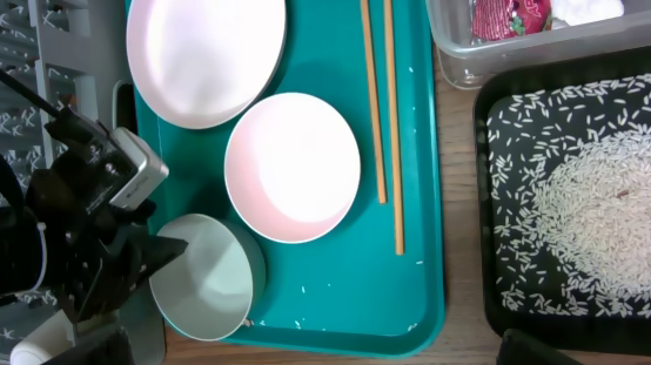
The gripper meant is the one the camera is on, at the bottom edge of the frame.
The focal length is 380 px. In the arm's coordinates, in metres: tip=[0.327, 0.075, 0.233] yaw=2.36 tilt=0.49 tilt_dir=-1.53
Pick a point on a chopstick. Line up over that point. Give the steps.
Chopstick: at (380, 189)
Spot straight below the gripper: (419, 226)
Gap right in the image ≈ -0.033 m
Gap up in the image ≈ 0.031 m
Image right, in the arm's axes = (cos(yaw), sin(yaw)) = (cos(2.36), sin(2.36)) = (-0.710, 0.704)
Image up, in the arm's axes = (-sin(yaw), cos(yaw)) = (-0.704, -0.710)
Move = gap right · image right + gap up · image up = -0.033 · (-0.710, 0.704) + 0.031 · (-0.704, -0.710) = (0.002, -0.045) m
Goal = tip + move = (0.327, 0.075) + (0.002, -0.045) = (0.329, 0.030) m
Distance to move = √(0.002² + (-0.045)²) = 0.045 m
Lined up before the move (within 0.02 m)? 0.045 ≥ 0.02, so no
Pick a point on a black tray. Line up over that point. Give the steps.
Black tray: at (638, 336)
Spot straight below the gripper: (419, 226)
Gap right in the image ≈ 0.150 m
Gap up in the image ≈ -0.066 m
Image right, in the arm's axes = (cos(yaw), sin(yaw)) = (cos(2.36), sin(2.36)) = (-0.710, 0.704)
Image up, in the arm's axes = (-sin(yaw), cos(yaw)) = (-0.704, -0.710)
Move = gap right · image right + gap up · image up = 0.150 · (-0.710, 0.704) + (-0.066) · (-0.704, -0.710) = (-0.060, 0.152) m
Goal = tip + move = (0.327, 0.075) + (-0.060, 0.152) = (0.267, 0.227) m
Distance to move = √((-0.060)² + 0.152²) = 0.163 m
Lined up before the move (within 0.02 m)? 0.163 ≥ 0.02, so no
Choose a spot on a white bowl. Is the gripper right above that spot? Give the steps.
White bowl: at (205, 45)
Spot straight below the gripper: (419, 226)
Gap right in the image ≈ -0.212 m
Gap up in the image ≈ 0.170 m
Image right, in the arm's axes = (cos(yaw), sin(yaw)) = (cos(2.36), sin(2.36)) = (-0.710, 0.704)
Image up, in the arm's axes = (-sin(yaw), cos(yaw)) = (-0.704, -0.710)
Move = gap right · image right + gap up · image up = -0.212 · (-0.710, 0.704) + 0.170 · (-0.704, -0.710) = (0.031, -0.270) m
Goal = tip + move = (0.327, 0.075) + (0.031, -0.270) = (0.358, -0.195) m
Distance to move = √(0.031² + (-0.270)²) = 0.272 m
Lined up (within 0.02 m)? 0.272 ≥ 0.02, so no
